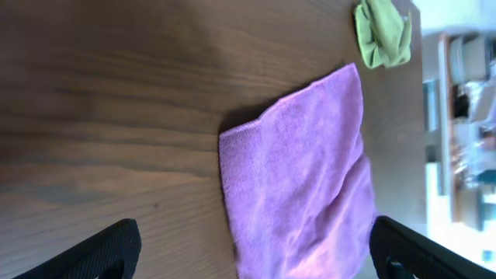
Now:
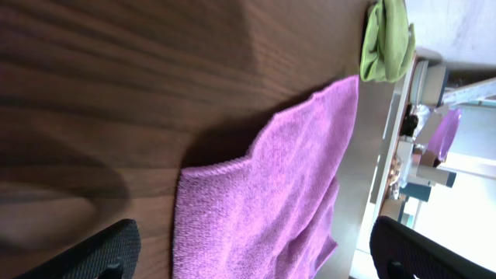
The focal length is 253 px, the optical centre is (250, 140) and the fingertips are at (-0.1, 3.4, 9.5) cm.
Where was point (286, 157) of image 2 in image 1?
[297, 130]
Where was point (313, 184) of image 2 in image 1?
[336, 157]
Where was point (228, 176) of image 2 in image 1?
[246, 131]
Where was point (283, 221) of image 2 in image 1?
[311, 184]
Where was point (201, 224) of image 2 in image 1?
[235, 163]
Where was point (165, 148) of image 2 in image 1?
[207, 122]
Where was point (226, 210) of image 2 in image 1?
[249, 154]
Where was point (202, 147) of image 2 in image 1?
[230, 122]
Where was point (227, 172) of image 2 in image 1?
[244, 129]
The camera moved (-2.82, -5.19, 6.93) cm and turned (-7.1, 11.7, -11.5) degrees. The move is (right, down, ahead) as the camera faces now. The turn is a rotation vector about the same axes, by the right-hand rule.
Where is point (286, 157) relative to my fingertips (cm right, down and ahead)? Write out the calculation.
In image 1: (297, 130)
Lens distortion: small
Without the rotation = (297, 130) rotated by (7.1, -11.7, 11.5) degrees = (249, 103)
Disparity in y = 103 - 157 = -54 px
Pixels from centre = 103 - 140 = -37 px
Depth = (focal length * move down - pixels from centre * move ahead) / disparity = (253 * (-5.19) - (-37) * 6.93) / (-54) = (-1313.07 - (-256.41)) / (-54) = -1056.66 / (-54) = 19.6 cm
Right of the camera = (x - centre x) * depth / focal length = (286 - 250) * 19.6 / 253 = 2.8 cm
Down from the camera = (y - centre y) * depth / focal length = (157 - 140) * 19.6 / 253 = 1.3 cm
Offset = (right, down, depth) - fingertips = (2.8, 1.3, 19.6) - (-0.1, 3.4, 9.5) = (2.9, -2.1, 10.1) cm
If I closed now, would that point be between the fingertips? no
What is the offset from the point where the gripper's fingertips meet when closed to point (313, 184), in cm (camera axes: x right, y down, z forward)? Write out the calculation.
In image 1: (336, 157)
Lens distortion: small
Without the rotation = (336, 157) rotated by (7.1, -11.7, 11.5) degrees = (280, 137)
Disparity in y = 137 - 184 = -47 px
Pixels from centre = 137 - 140 = -3 px
Depth = (focal length * move down - pixels from centre * move ahead) / disparity = (253 * (-5.19) - (-3) * 6.93) / (-47) = (-1313.07 - (-20.79)) / (-47) = -1292.28 / (-47) = 27.5 cm
Right of the camera = (x - centre x) * depth / focal length = (313 - 250) * 27.5 / 253 = 6.8 cm
Down from the camera = (y - centre y) * depth / focal length = (184 - 140) * 27.5 / 253 = 4.8 cm
Offset = (right, down, depth) - fingertips = (6.8, 4.8, 27.5) - (-0.1, 3.4, 9.5) = (6.9, 1.4, 18.0) cm
If I closed now, would that point be between the fingertips? no
